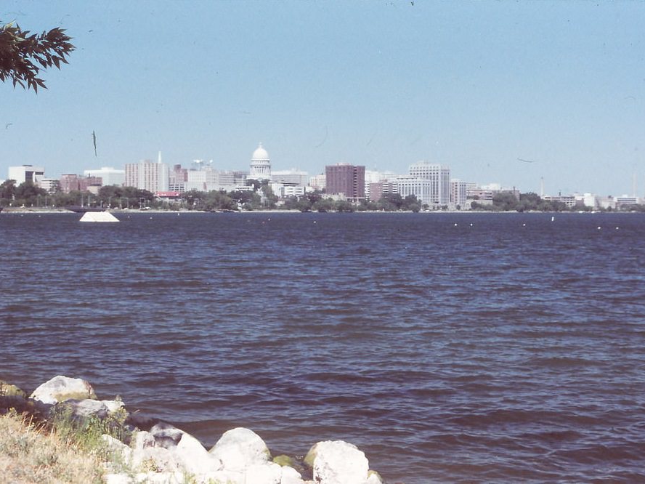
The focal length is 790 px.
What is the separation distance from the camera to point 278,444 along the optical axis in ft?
47.8

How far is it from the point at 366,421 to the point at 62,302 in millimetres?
22628

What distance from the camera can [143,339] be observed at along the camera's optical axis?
25.2 metres

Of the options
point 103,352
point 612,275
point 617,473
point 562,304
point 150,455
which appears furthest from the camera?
point 612,275

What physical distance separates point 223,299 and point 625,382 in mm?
20781

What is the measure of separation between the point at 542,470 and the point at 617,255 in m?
66.7

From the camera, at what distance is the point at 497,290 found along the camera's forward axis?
4213 centimetres

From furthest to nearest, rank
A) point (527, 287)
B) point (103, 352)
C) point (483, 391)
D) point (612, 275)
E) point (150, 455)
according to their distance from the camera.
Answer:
1. point (612, 275)
2. point (527, 287)
3. point (103, 352)
4. point (483, 391)
5. point (150, 455)

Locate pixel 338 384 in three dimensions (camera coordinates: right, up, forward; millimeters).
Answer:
(376, -3420, 19031)

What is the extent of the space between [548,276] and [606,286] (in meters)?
6.53

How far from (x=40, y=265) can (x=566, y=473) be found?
163ft

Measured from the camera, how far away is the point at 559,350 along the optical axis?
23535 mm

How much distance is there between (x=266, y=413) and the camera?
16468 mm

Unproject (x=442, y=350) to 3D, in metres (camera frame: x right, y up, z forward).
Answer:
(3.57, -3.22, 23.44)

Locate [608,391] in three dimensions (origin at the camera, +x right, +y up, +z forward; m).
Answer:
(6.69, -3.49, 18.49)

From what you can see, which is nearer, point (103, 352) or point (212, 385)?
point (212, 385)

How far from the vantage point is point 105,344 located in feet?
79.3

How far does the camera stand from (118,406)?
1278cm

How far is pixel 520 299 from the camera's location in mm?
37536

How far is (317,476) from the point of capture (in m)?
12.0

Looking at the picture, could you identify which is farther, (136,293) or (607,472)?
(136,293)

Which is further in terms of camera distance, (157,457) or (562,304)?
(562,304)

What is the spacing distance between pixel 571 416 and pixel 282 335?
11.7m
